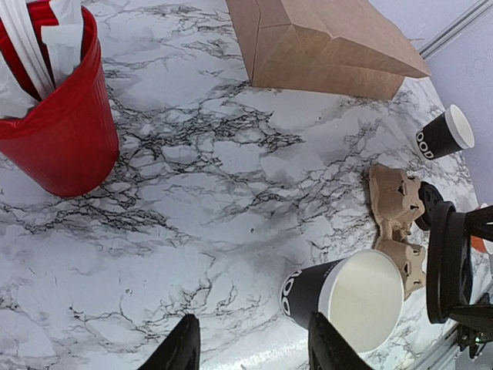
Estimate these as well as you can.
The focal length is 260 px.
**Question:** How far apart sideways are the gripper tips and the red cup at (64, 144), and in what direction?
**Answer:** Centering the tool tip on the red cup at (64, 144) calls for a sideways translation of 127 mm to the left.

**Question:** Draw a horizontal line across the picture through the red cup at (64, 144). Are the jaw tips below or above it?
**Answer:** In the picture, the jaw tips are below the red cup at (64, 144).

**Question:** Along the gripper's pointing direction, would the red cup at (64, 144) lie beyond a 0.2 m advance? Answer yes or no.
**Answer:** no

